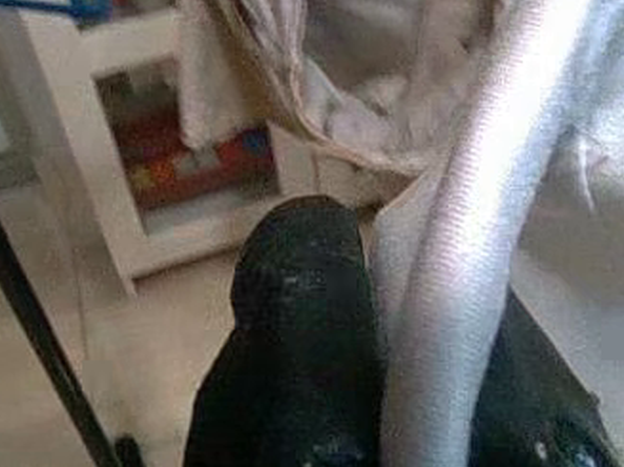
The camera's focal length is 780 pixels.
**Distance between the point at (350,431) and the point at (342,16) please
(Unit: inches) Tell me briefly.**
26.0 inches

**Distance between the point at (401,8) and the point at (365,311) please
(Unit: inches) Tell me briefly.**
24.6 inches

**Distance between the point at (111,464) and the point at (588,405) please
(Unit: inches) Tell me briefly.**
31.1 inches

**Identify whichever of the point at (342,16) and the point at (365,311) lies farther from the camera. Answer in a sentence.**
The point at (342,16) is further.

**Give me the range from the camera to the point at (111,464). (Unit: inches) Tell me briefly.**
31.3 inches.

